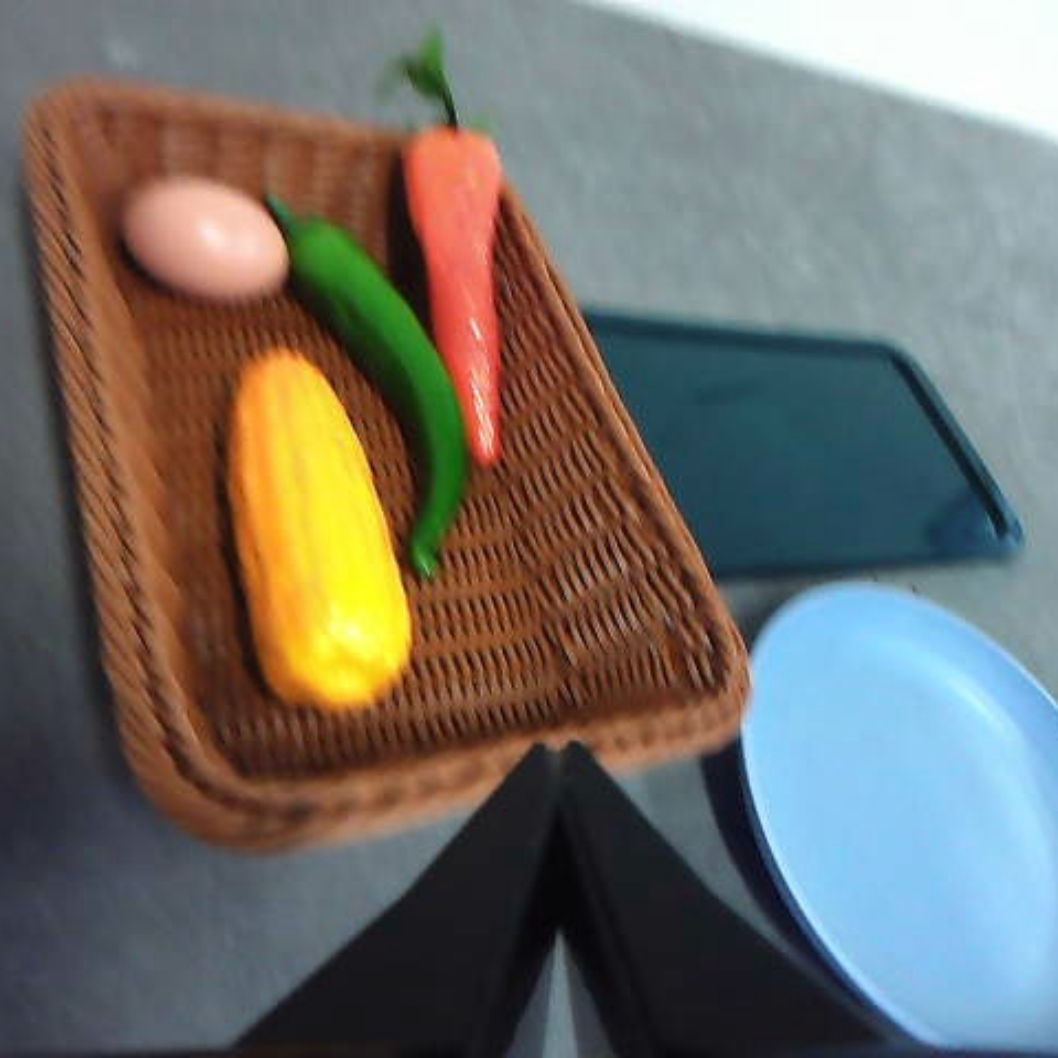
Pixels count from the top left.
Input: If you measured from the camera, would the corn or the green pepper be closer?
Output: the corn
Input: Let me know the depth of the egg.
Output: 39.0 centimeters
Input: Give me the depth of the basket.
Output: 26.6 centimeters
Input: Does the corn have a width larger than 2.1 centimeters? Reply YES or NO.
Output: YES
Input: How far is the carrot @ (459, 265) from the green pepper @ (380, 353)?
Output: 5.2 centimeters
